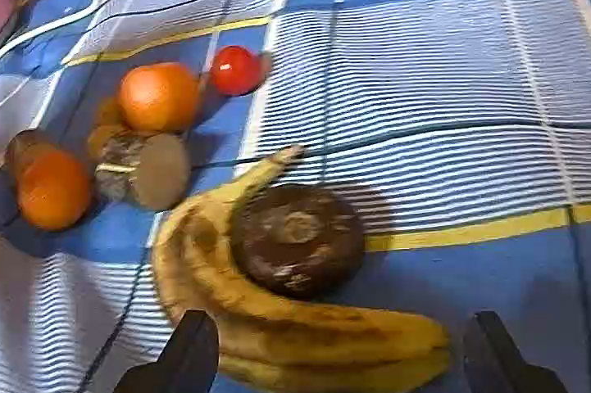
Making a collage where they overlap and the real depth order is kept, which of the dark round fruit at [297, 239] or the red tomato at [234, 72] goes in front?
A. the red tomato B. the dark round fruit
B. the dark round fruit

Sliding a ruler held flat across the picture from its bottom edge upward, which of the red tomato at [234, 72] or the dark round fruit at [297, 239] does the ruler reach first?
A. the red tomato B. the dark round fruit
B. the dark round fruit

